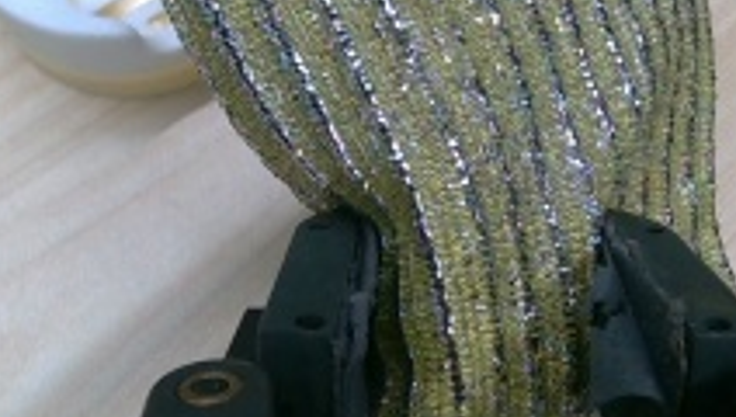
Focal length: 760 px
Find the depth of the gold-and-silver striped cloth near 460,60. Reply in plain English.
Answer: Roughly 0.091 metres.
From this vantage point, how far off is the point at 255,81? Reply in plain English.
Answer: That's 0.089 metres.
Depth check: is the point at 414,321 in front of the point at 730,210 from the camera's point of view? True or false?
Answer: true
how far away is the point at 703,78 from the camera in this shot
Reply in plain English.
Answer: I'd estimate 0.114 metres.
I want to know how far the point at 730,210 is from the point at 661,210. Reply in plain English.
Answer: They're about 0.096 metres apart.
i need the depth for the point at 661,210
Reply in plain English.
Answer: I'd estimate 0.105 metres.
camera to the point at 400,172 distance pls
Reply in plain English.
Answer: Close to 0.089 metres.
